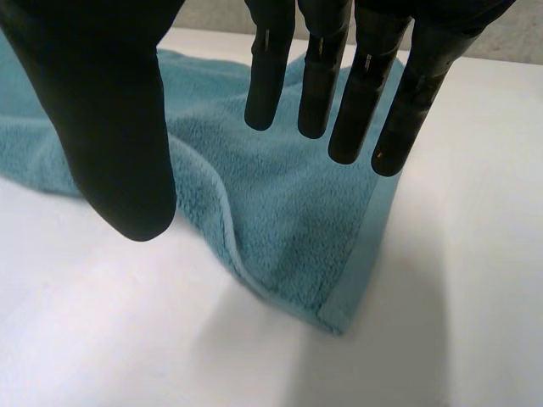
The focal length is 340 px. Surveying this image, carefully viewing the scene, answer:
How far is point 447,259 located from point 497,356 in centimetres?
6.5

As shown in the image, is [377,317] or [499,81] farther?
[499,81]

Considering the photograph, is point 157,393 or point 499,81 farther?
point 499,81

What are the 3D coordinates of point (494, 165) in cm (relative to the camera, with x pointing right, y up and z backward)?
(20.8, 3.2, -30.5)

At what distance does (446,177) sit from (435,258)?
9.1 cm

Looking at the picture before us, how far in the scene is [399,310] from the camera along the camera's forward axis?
21.3cm

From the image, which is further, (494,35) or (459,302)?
(494,35)

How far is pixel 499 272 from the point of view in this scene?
0.752 ft

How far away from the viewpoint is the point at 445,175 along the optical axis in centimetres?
29.4

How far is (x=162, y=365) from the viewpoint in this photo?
0.20 m

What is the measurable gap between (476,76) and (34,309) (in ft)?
2.07

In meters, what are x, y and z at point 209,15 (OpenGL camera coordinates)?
(-0.130, 0.413, -0.741)

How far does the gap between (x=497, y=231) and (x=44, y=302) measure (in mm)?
330

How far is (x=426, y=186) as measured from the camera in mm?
283

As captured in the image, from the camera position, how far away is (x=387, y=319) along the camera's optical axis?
0.688ft

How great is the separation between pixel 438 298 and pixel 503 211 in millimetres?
104

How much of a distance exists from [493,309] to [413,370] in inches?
2.79

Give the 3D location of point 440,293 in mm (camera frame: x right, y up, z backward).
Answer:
(114, -62, -220)

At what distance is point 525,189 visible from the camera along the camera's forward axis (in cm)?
28.2

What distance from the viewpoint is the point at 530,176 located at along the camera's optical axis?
0.29 metres

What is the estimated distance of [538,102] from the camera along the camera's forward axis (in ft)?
1.36
